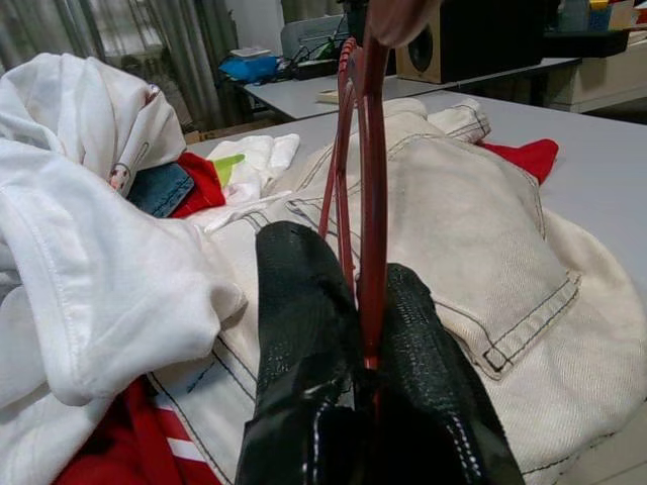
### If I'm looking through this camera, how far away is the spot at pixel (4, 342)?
~0.179 m

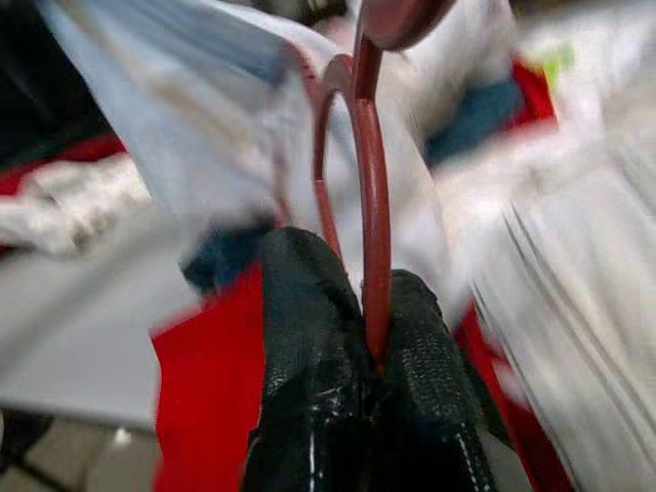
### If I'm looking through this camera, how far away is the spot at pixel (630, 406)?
~0.152 m

